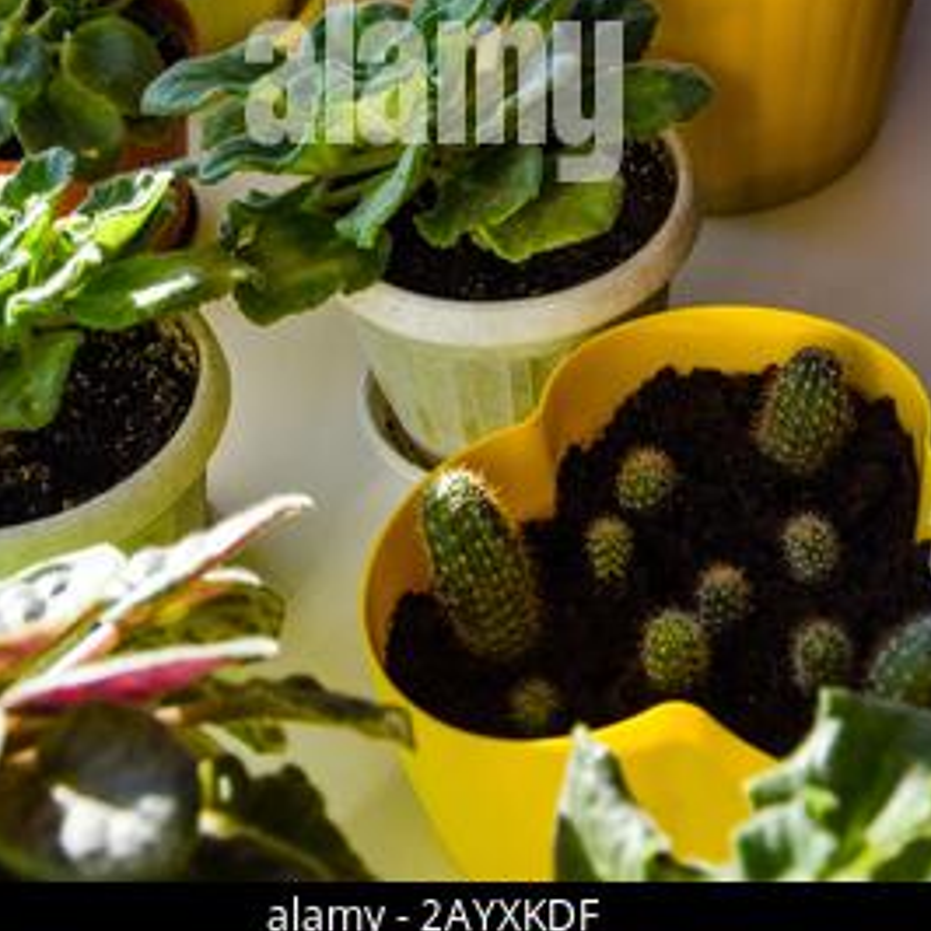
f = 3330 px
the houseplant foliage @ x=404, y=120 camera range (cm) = 97
